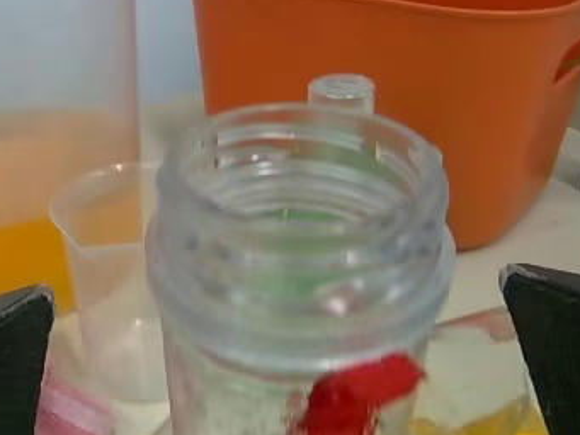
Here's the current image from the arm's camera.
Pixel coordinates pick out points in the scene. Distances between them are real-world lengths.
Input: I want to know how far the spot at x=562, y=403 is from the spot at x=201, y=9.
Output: Best guess: 38.9 cm.
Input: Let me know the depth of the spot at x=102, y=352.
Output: It's about 27.9 cm away.
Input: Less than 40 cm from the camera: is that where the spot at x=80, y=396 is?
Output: yes
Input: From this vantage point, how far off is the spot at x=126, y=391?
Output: Roughly 28.8 cm.
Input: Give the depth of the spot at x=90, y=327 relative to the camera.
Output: 27.6 cm, roughly.
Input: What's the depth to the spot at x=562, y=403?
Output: About 9.0 cm from the camera.
